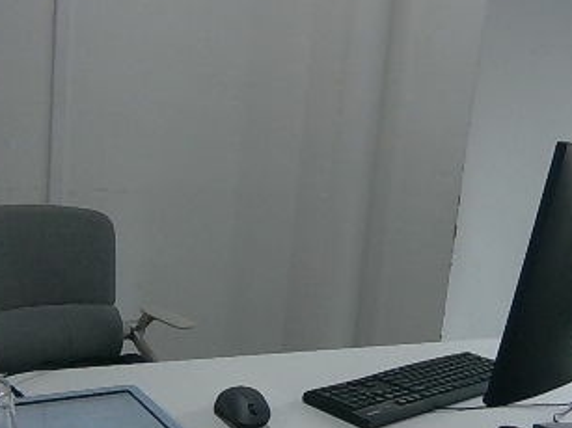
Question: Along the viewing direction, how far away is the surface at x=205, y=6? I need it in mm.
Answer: About 2807 mm from the camera.

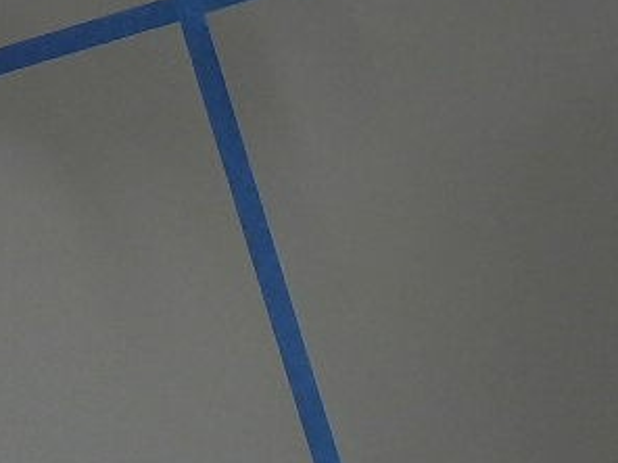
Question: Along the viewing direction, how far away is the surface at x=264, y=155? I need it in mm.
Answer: About 372 mm from the camera.

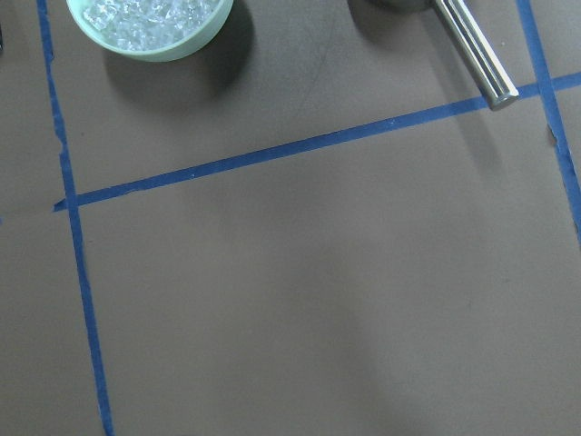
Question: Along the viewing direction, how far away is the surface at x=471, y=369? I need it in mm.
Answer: About 318 mm from the camera.

